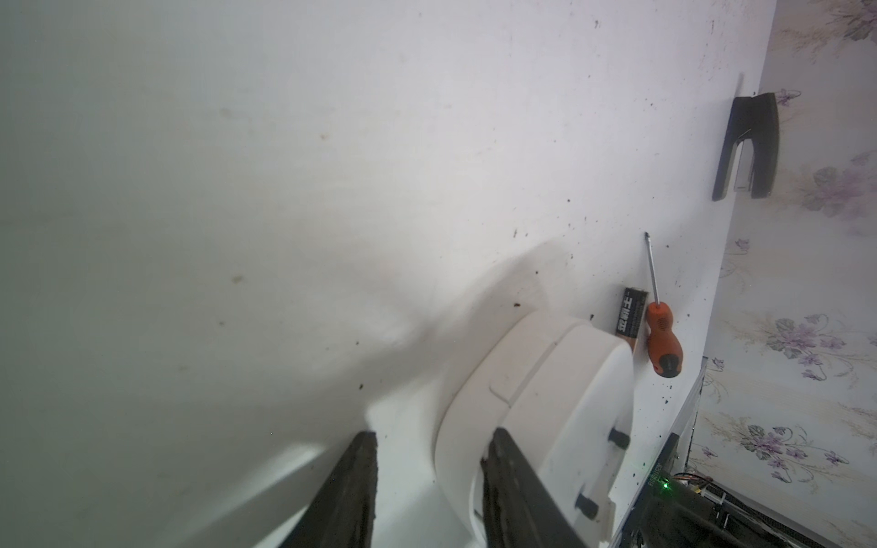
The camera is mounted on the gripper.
In the direction the fingers point, how far is the black-and-copper battery near <631, 311> ahead of the jaws, in inches?

4.7 inches.

whats the distance to the orange-handled screwdriver near <665, 349> from the gripper fingers
I need it in inches.

11.0 inches.

how much do we shift the wrist sideways to center the fingers on the black-and-copper battery near <631, 311>
I need it in inches.

5.6 inches to the right.

